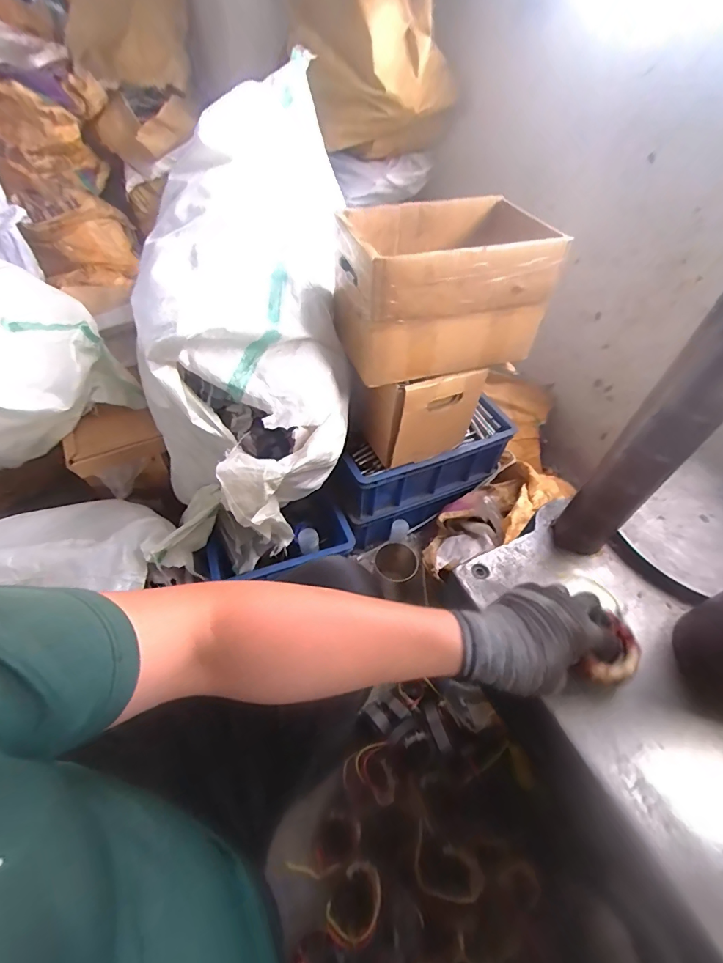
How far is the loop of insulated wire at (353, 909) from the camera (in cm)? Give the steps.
Opposite edges: (364, 860), (344, 948)
Actual size ~ 12.2 cm
Size in the image = sqrt((364 - 344)**2 + (948 - 860)**2) = 90 px
Focal length ~ 420 px
Depth = focal length * actual size / size in the image = 420 * 12.2 / 90 = 56.9 cm
